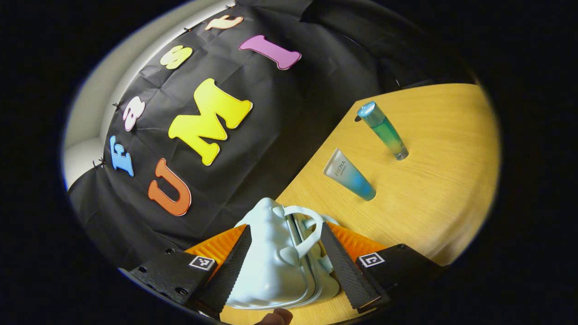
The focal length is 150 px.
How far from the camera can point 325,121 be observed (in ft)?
1.960

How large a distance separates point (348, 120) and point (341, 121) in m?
0.053

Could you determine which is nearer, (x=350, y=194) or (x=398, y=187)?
(x=398, y=187)

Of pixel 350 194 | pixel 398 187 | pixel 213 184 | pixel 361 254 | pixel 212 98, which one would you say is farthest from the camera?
pixel 213 184

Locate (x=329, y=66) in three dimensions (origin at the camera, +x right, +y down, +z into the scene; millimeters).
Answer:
(195, -525, 543)

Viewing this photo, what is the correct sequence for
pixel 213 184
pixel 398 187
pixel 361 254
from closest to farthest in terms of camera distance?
pixel 361 254
pixel 398 187
pixel 213 184

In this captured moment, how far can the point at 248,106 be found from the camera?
1.697 feet

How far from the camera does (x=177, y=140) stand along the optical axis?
0.501 metres

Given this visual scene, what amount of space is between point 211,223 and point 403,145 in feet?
2.689

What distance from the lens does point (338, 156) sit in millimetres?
212

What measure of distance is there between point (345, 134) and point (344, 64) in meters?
0.425

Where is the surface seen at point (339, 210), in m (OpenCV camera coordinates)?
(0.116, 0.123, 0.306)

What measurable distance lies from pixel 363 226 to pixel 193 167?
644 millimetres

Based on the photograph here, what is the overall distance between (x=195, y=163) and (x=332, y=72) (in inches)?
30.78

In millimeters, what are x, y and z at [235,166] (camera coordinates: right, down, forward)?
(-215, 18, 565)

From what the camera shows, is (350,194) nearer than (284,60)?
Yes

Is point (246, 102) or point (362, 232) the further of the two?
point (246, 102)

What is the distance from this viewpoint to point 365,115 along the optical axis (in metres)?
0.211

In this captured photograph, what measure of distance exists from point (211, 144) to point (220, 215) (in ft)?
1.228

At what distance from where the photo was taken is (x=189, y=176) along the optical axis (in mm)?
542

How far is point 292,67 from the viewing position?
0.515 m

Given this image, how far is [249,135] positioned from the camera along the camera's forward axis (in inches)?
21.57

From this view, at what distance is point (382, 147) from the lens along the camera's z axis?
1.039ft
